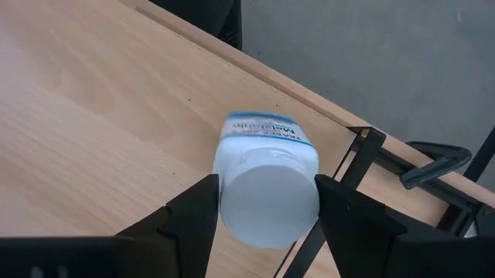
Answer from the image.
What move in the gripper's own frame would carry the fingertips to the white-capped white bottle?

The fingertips need to go 0.3 cm left, 1.5 cm up and 1.4 cm back.

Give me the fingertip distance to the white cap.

1.6 cm in a straight line.

